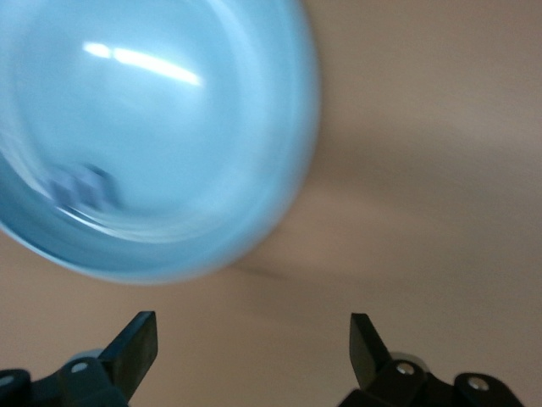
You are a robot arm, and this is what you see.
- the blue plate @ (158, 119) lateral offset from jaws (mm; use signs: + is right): -53
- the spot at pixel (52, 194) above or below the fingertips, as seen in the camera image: above
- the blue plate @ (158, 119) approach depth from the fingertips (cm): 2.5
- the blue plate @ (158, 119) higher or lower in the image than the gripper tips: higher
